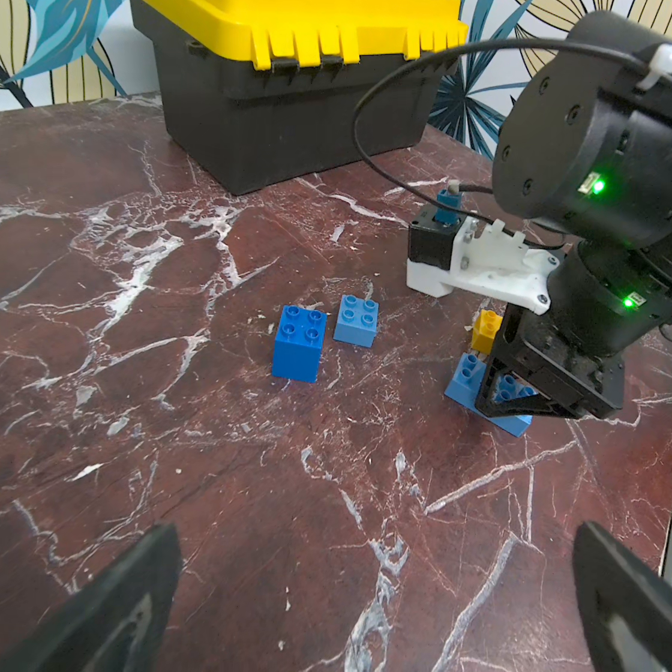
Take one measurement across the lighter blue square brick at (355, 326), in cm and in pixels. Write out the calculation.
Actual size ≈ 3.7 cm
Opposite edges: (352, 344), (362, 299)
Apparent size = sqrt((362 - 352)^2 + (344 - 299)^2) = 46 px
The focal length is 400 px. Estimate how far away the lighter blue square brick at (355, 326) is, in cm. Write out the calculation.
Distance from the camera = focal length * actual size / apparent size = 400 * 3.7 / 46 = 32.2 cm
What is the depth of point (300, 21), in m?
0.35
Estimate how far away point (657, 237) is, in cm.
16.4
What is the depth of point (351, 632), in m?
0.21
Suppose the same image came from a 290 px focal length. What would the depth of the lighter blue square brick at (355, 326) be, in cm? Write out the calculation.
Distance from the camera = focal length * actual size / apparent size = 290 * 3.7 / 46 = 23.3 cm
